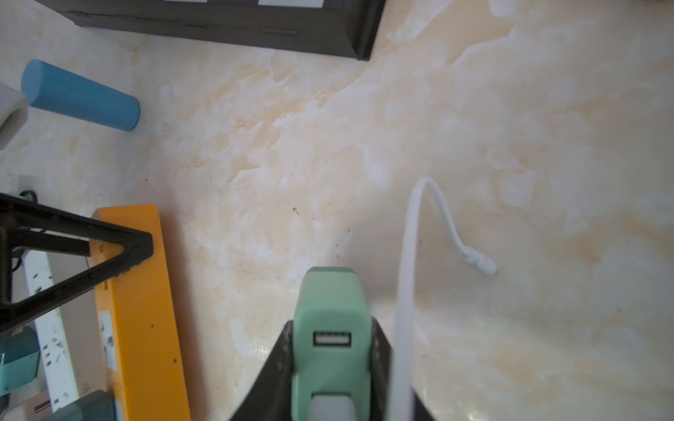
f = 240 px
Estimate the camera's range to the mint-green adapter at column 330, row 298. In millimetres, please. Somewhere near 80 mm.
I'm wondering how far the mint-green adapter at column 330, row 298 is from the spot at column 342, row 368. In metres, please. ~0.020 m
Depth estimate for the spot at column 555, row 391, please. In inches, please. It's about 4.0 in away.
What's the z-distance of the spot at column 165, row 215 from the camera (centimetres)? That's 19.0 cm.
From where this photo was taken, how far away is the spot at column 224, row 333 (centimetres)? The spot at column 224, row 333 sits about 16.5 cm away.
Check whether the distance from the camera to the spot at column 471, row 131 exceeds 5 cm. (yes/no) yes
